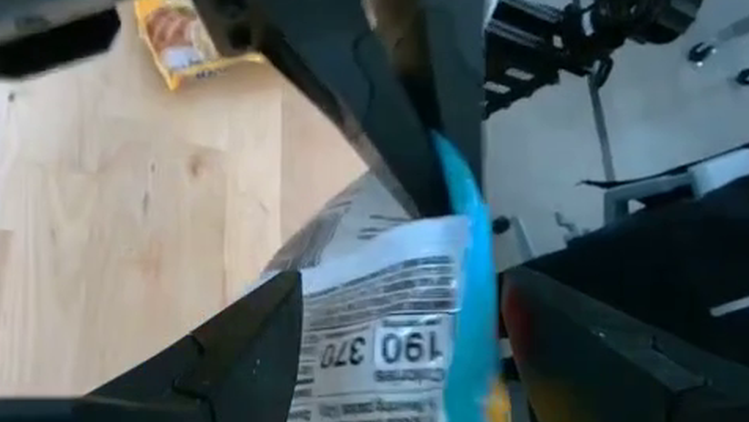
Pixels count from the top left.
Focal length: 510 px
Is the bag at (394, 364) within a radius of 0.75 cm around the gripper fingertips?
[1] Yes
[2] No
2
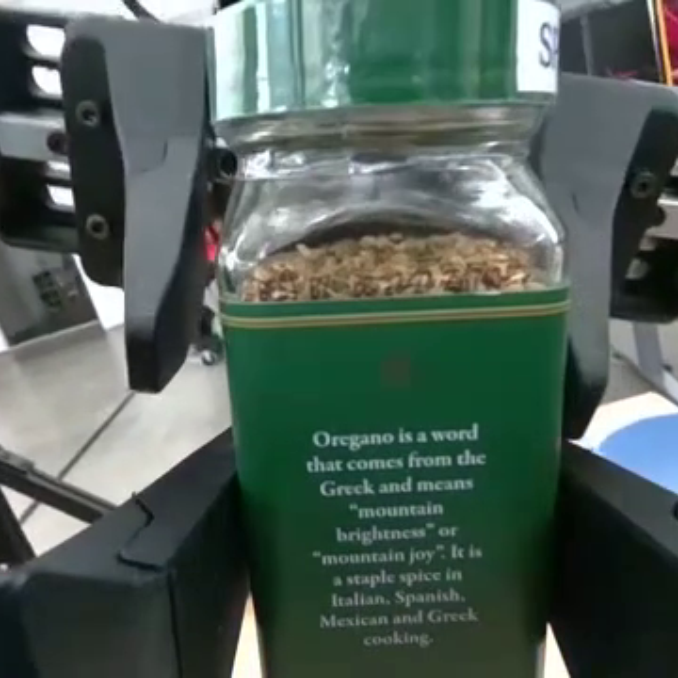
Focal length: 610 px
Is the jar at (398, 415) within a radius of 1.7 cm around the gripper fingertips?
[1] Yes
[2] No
2
